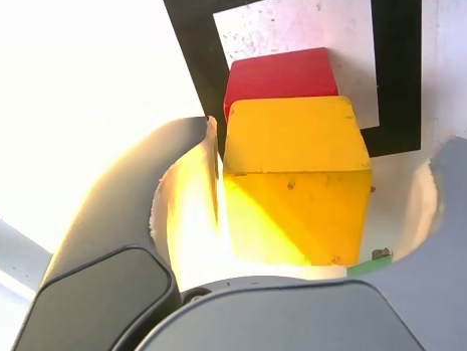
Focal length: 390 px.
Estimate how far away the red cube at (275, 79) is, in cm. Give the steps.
Physical size ≈ 4.1 cm
Endpoints: (226, 90), (331, 68)
Size in the image = sqrt((331 - 226)^2 + (90 - 68)^2) = 107 px
Depth = focal length * physical size / size in the image = 390 * 4.1 / 107 = 14.9 cm
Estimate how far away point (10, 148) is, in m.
0.220
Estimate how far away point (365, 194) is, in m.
0.106
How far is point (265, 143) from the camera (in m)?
0.118
